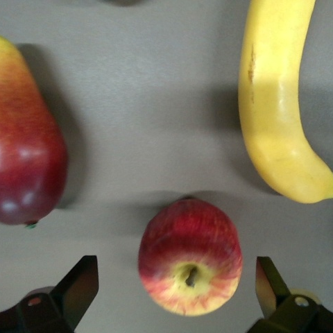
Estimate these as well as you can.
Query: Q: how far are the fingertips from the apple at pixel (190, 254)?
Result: 0.015 m
